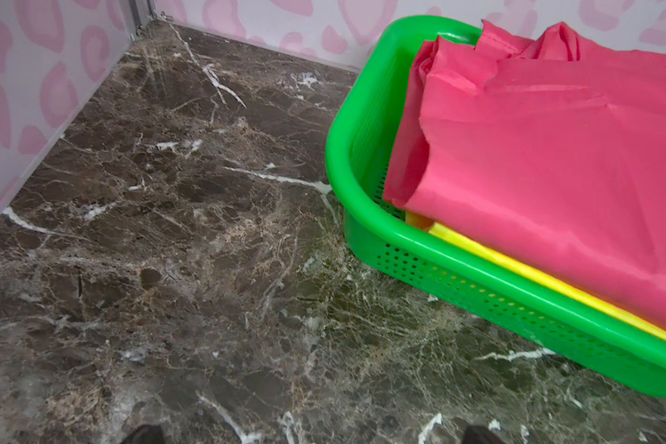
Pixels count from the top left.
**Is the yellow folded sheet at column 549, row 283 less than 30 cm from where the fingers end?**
Yes.

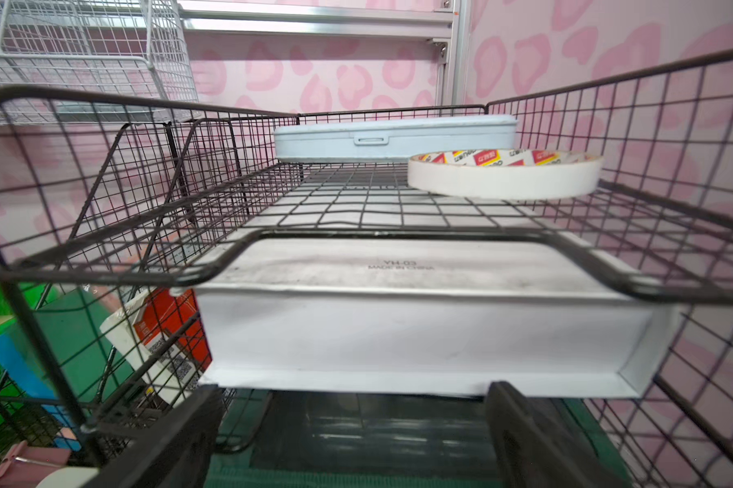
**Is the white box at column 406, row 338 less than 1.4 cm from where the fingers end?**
No.

